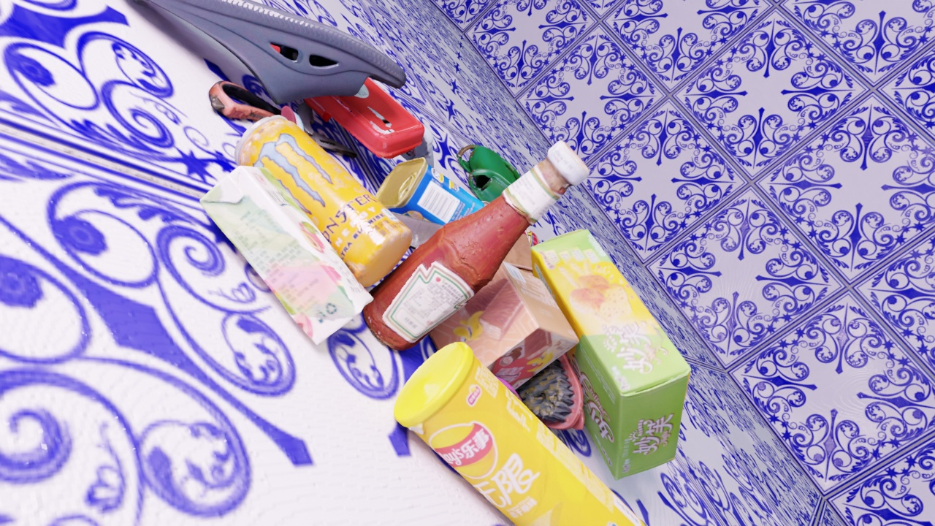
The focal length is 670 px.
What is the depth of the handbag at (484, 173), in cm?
117.1
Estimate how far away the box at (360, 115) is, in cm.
76.6
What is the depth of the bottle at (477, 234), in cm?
51.8
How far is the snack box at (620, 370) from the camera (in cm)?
68.9
